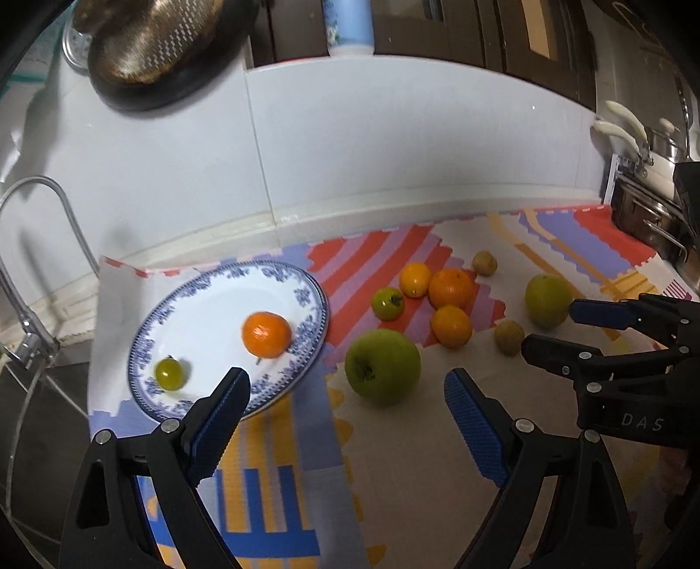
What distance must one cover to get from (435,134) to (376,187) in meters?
0.115

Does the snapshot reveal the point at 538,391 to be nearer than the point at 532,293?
Yes

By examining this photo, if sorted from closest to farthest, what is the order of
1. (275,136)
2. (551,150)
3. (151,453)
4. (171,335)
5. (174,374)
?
(151,453) → (174,374) → (171,335) → (275,136) → (551,150)

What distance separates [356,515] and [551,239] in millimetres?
448

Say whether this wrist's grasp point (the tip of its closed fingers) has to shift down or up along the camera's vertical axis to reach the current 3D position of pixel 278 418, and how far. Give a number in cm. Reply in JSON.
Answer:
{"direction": "down", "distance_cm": 5.2}

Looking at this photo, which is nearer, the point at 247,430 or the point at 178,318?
the point at 247,430

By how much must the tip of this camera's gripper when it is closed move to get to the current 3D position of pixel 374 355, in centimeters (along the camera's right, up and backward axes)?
(1.7, 0.0, -3.0)

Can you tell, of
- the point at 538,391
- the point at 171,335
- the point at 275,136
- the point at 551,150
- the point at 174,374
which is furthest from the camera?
the point at 551,150

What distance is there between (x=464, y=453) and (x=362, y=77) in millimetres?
379

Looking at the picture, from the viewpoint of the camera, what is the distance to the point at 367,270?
307mm

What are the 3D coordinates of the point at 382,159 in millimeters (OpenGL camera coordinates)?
(46, 179, -314)

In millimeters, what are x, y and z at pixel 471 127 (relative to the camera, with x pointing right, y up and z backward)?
(177, 242, -297)

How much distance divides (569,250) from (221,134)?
0.511m

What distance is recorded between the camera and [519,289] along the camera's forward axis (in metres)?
0.254

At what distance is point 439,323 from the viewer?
0.667ft

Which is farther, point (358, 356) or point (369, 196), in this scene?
point (369, 196)

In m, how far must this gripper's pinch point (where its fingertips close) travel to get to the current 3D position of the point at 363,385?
0.039

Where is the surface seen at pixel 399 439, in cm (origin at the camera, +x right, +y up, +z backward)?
(3.4, -9.2, -15.6)

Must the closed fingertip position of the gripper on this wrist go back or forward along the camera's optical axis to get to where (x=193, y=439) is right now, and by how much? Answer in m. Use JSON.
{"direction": "back", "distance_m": 0.068}

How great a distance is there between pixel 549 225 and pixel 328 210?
1.244ft

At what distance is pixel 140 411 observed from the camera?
0.579 ft

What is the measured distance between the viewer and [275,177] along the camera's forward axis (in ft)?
0.992

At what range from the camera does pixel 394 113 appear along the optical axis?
276 mm

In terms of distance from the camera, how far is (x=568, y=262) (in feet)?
0.932

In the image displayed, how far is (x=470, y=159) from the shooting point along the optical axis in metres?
0.330

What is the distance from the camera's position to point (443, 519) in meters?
0.109

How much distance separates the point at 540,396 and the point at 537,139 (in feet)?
1.372
